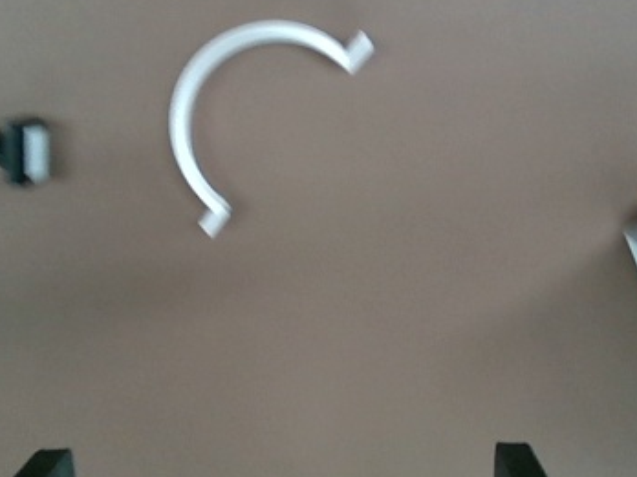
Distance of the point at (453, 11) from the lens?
54.0 centimeters
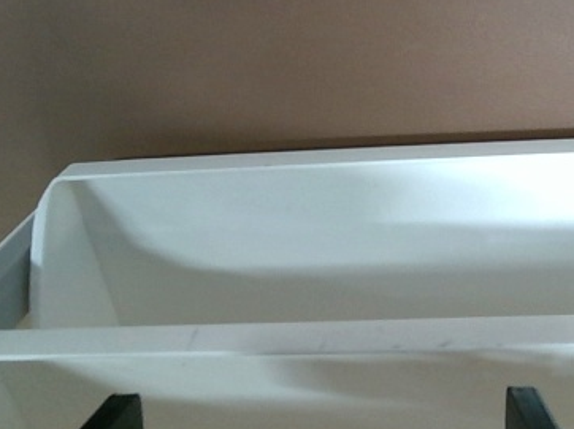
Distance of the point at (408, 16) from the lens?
20.4 centimeters
